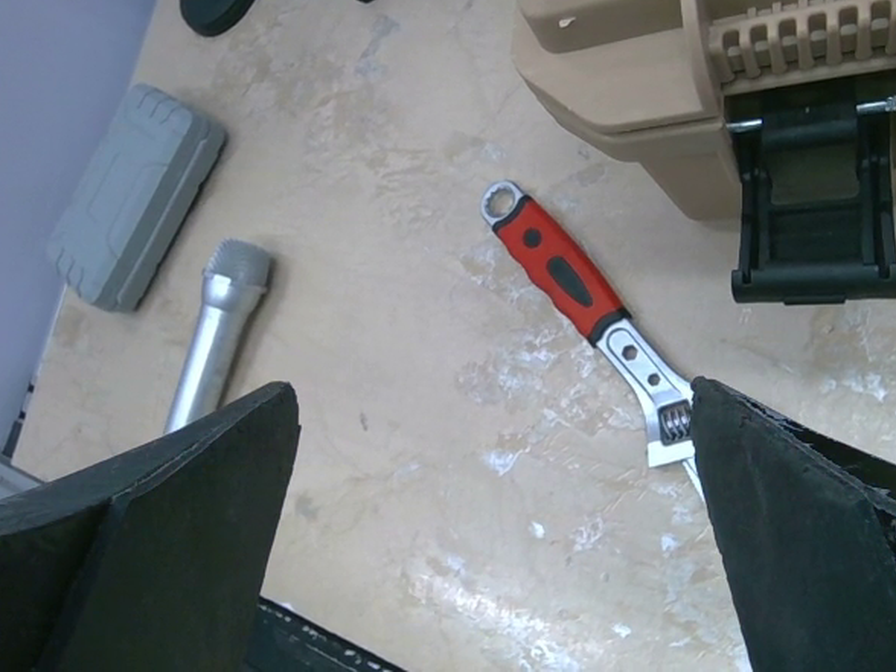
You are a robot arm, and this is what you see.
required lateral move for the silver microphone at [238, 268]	left
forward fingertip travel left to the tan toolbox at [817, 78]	0.105 meters
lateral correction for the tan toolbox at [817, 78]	right
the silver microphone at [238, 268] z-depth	0.511 meters
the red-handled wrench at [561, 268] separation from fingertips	0.264 meters
